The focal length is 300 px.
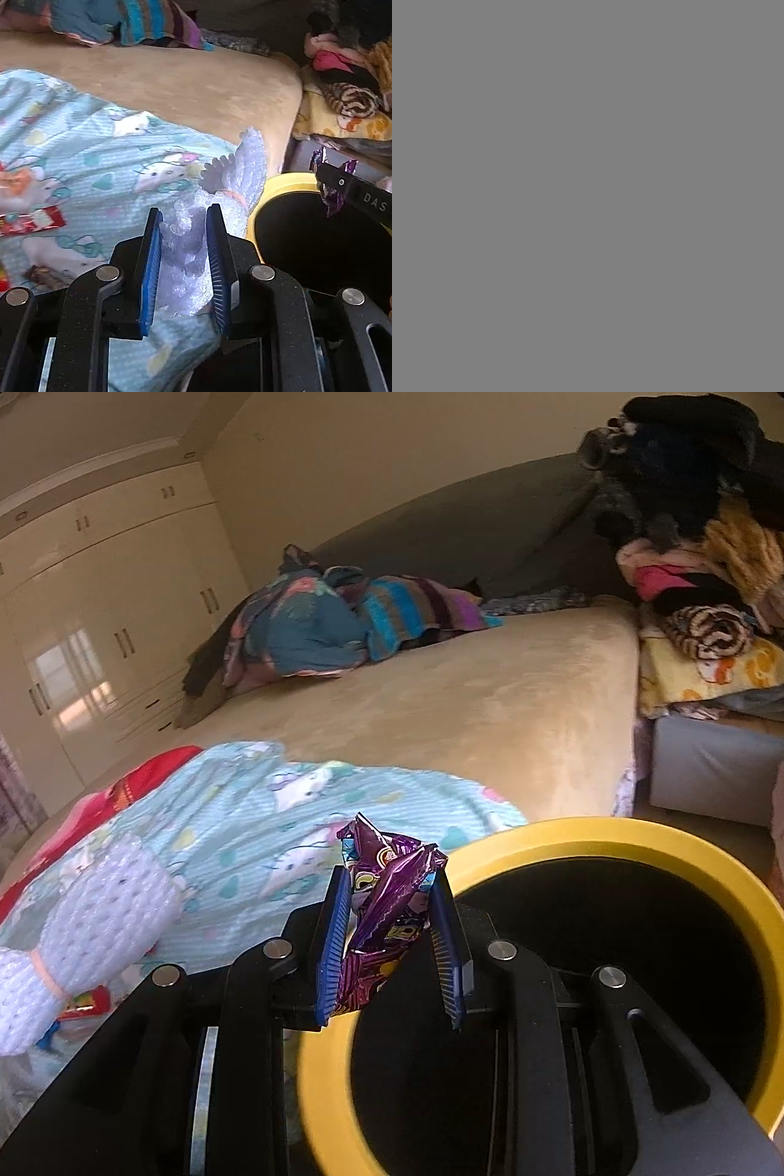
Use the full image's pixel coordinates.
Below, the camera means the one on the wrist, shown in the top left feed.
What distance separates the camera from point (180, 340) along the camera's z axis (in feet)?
0.80

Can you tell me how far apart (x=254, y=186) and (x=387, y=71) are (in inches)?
36.88

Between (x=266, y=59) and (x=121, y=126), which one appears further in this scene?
(x=266, y=59)

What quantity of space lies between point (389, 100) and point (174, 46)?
34.86 inches

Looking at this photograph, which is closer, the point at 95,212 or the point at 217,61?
the point at 95,212

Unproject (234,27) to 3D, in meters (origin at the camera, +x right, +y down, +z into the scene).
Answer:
(0.220, -0.904, 1.400)

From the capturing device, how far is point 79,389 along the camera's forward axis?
4.6 centimetres

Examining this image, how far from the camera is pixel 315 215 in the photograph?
432 mm

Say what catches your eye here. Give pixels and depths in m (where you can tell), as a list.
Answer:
- bed (252, 91): 0.794 m
- white foam net sleeve (218, 192)
- bin (264, 198)
- light-blue blanket (66, 139): 0.407 m

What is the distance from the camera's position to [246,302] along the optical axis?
0.255 feet

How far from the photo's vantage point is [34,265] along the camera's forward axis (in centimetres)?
24.1

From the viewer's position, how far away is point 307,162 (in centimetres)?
102.9

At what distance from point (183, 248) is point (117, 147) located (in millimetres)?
317

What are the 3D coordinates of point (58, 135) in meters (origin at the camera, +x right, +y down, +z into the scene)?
(-0.208, -0.087, 0.404)

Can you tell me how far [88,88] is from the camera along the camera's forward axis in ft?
2.12

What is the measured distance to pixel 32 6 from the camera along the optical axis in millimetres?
926

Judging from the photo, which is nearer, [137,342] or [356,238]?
[137,342]

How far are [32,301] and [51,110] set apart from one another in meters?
0.45
